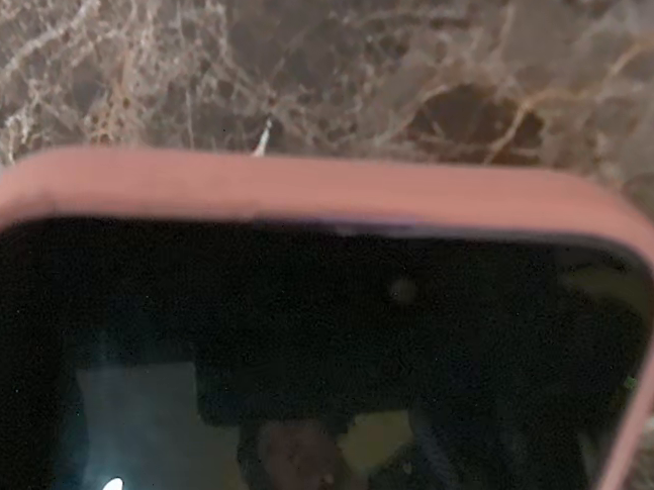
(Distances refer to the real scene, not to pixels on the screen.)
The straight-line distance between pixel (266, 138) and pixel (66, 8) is 5.8 centimetres.
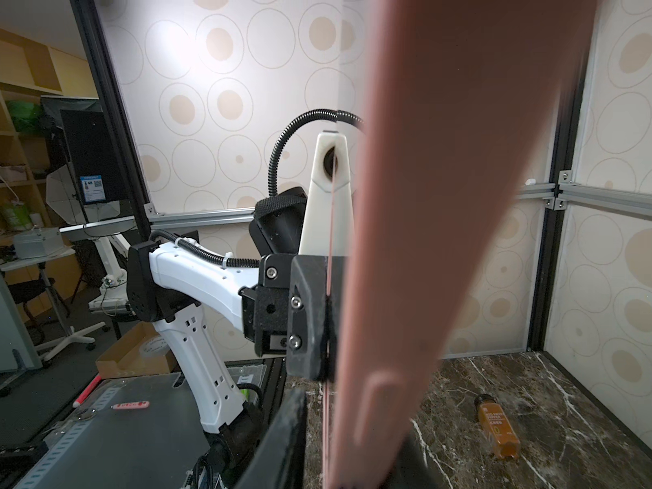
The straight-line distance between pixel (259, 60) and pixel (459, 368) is 85.7 centimetres.
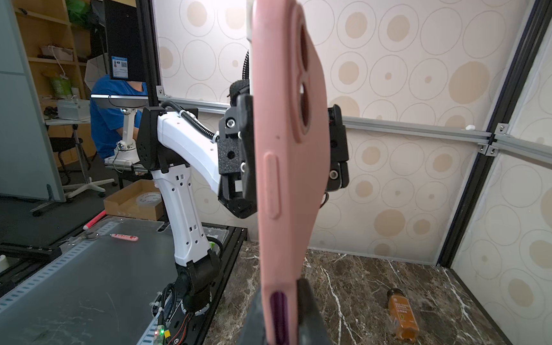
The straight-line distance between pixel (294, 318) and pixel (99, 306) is 68.3 centimetres.
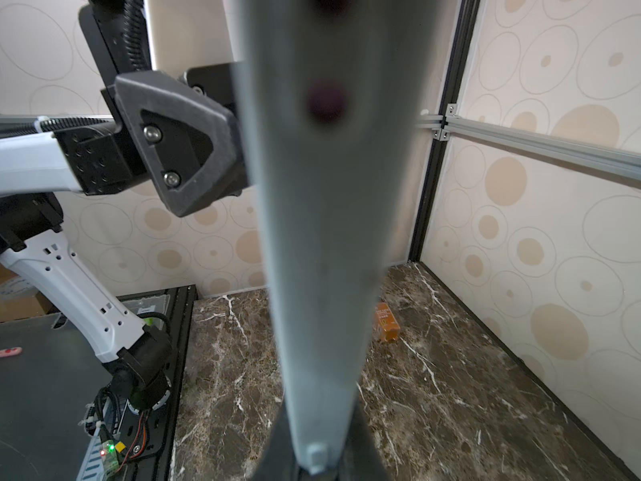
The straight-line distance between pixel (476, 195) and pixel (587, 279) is 29.1 centimetres.
